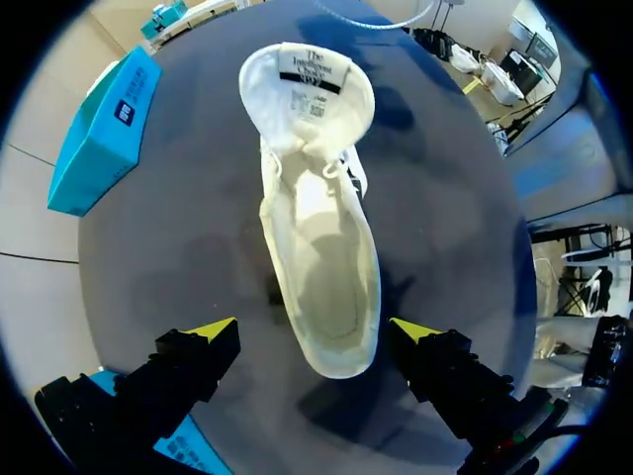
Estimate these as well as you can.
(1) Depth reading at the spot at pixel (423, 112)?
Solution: 24.3 cm
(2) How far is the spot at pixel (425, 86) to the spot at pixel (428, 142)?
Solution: 13.4 cm
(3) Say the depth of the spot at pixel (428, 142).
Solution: 23.7 cm
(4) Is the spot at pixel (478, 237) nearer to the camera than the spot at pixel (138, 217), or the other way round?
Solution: the spot at pixel (478, 237)
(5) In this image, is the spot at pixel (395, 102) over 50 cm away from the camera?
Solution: no
